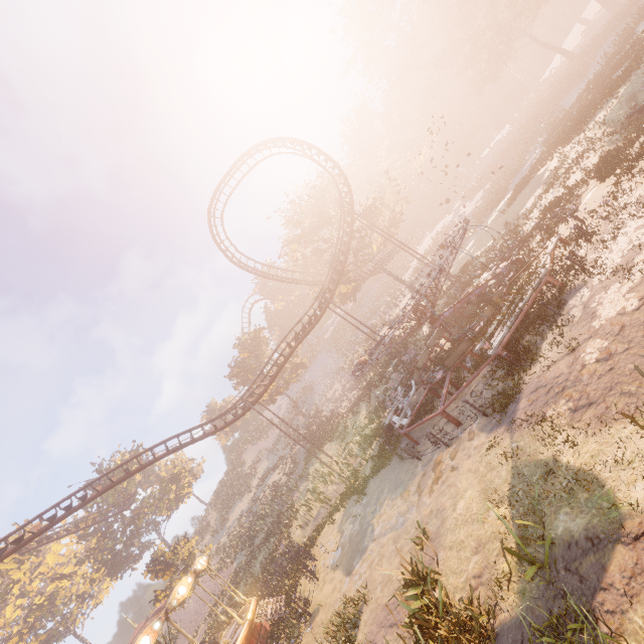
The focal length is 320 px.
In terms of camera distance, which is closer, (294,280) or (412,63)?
(294,280)

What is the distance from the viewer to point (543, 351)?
9695 mm

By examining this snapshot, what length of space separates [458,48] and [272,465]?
71.6m

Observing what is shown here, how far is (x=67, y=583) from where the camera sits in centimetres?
4428

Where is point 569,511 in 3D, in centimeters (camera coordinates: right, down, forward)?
(439, 337, 572)

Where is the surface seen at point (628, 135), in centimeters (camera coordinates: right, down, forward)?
(1425, -868, 1498)

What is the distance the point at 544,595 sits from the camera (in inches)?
205

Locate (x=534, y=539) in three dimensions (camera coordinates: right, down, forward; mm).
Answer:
(3955, 4049, 5984)

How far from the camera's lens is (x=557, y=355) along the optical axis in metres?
8.91

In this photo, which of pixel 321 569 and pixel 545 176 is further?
pixel 545 176

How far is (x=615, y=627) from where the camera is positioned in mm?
4145

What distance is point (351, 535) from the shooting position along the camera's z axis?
48.6 feet

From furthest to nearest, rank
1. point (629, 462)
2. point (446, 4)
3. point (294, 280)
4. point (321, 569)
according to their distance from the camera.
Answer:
point (446, 4), point (294, 280), point (321, 569), point (629, 462)

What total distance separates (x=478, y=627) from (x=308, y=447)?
35333mm

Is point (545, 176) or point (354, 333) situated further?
point (354, 333)

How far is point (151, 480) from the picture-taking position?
58.1 metres

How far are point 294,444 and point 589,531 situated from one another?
43.2 m

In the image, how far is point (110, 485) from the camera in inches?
855

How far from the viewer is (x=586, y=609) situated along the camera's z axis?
15.0ft

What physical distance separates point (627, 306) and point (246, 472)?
60068 mm

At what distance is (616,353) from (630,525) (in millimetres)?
3735

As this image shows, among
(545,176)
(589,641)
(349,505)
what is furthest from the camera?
(545,176)

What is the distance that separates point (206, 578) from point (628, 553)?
156 feet
